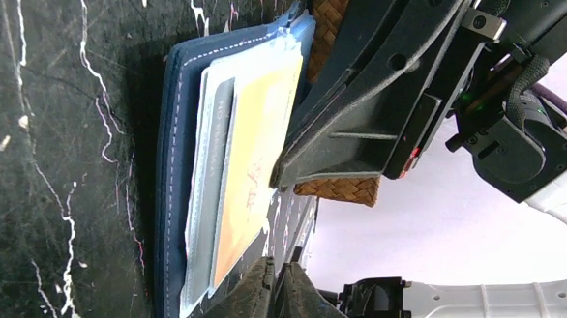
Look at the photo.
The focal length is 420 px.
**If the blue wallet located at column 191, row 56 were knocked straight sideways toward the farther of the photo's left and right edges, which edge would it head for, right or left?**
Right.

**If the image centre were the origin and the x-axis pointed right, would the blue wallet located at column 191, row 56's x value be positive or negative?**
Negative.

